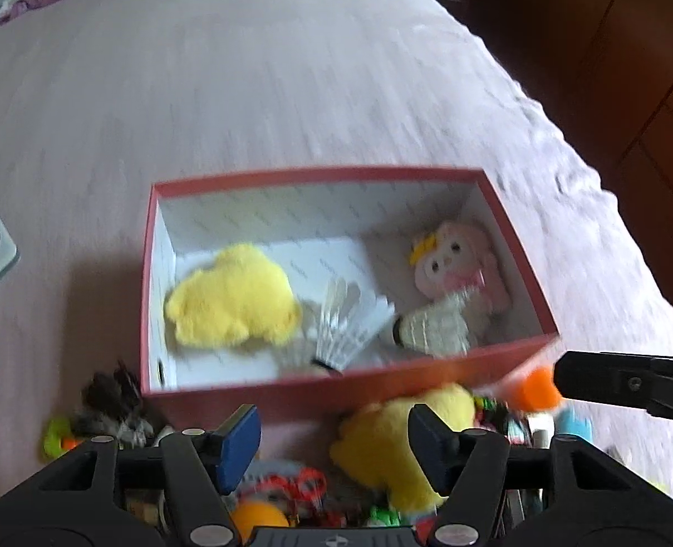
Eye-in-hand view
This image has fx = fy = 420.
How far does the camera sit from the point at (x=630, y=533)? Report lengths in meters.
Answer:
0.05m
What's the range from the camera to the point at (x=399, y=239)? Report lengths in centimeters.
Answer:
41cm
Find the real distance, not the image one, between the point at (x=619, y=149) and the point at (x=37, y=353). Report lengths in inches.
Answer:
61in
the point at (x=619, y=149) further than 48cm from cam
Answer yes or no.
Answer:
yes
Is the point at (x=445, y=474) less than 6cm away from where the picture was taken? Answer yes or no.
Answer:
no
